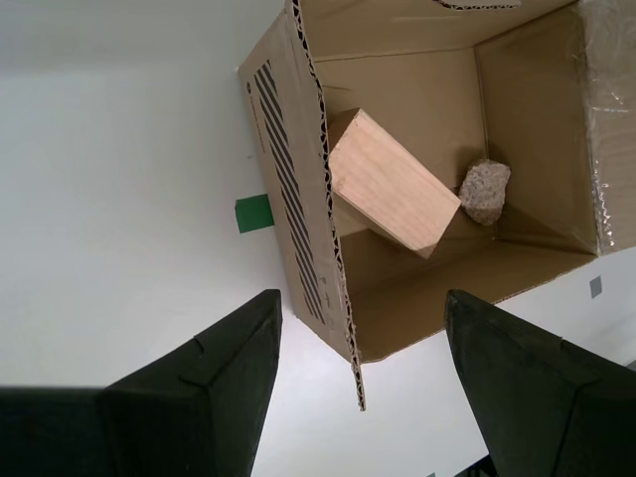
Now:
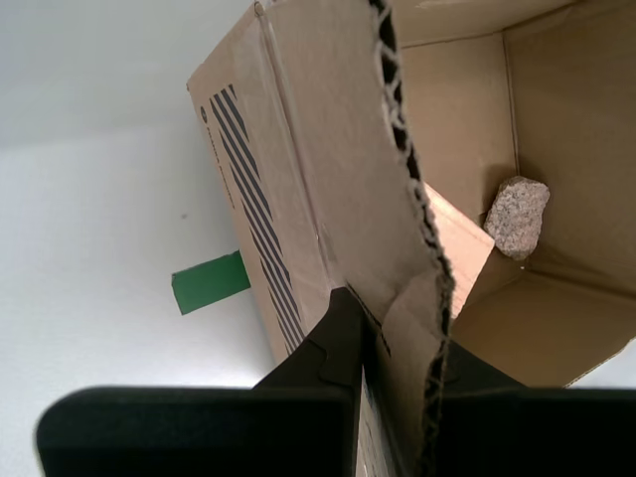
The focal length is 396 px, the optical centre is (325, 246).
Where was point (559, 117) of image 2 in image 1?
[515, 111]
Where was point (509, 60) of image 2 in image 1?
[479, 69]
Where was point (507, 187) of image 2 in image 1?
[473, 167]
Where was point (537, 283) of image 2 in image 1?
[502, 246]
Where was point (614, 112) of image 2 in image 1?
[550, 106]
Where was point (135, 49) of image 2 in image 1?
[210, 49]
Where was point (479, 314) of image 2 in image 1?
[452, 264]
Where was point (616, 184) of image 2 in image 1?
[555, 160]
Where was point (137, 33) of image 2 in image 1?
[212, 39]
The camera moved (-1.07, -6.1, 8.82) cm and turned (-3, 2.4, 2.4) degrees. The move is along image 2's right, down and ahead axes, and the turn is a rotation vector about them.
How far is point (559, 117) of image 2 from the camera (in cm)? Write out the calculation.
Same point in image 1: (515, 111)
Lens distortion: small
With the camera's turn undone = (515, 111) rotated by (3, -2.4, -2.4) degrees = (492, 83)
Parallax in x = 492 - 559 = -67 px
Pixels from centre = 492 - 325 = 167 px
Depth = (focal length × move right - pixels from centre × move ahead) / parallax = (396 × (-1.07) - 167 × 8.82) / (-67) = (-423.72 - 1472.94) / (-67) = -1896.66 / (-67) = 28.3 cm
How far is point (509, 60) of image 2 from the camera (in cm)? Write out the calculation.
Same point in image 1: (479, 69)
Lens distortion: small
With the camera's turn undone = (479, 69) rotated by (3, -2.4, -2.4) degrees = (456, 40)
Parallax in x = 456 - 509 = -53 px
Pixels from centre = 456 - 325 = 131 px
Depth = (focal length × move right - pixels from centre × move ahead) / parallax = (396 × (-1.07) - 131 × 8.82) / (-53) = (-423.72 - 1155.42) / (-53) = -1579.14 / (-53) = 29.8 cm
